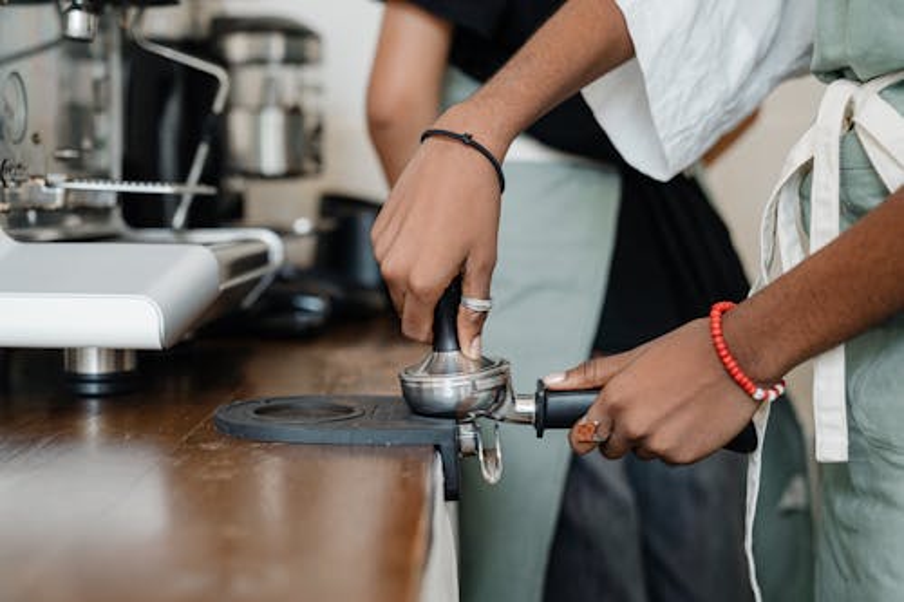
Operator: camera to the black cord bracelet located at x=472, y=145 distance pls
I need it in centimeters. Tell me briefly.
Robot: Its depth is about 107.9 centimetres.
Operator: Along whichever side is longest, how long is the metal container located at x=272, y=96? I need it in centimeters. Tell me briefly.
Robot: Roughly 17.4 centimetres at its longest.
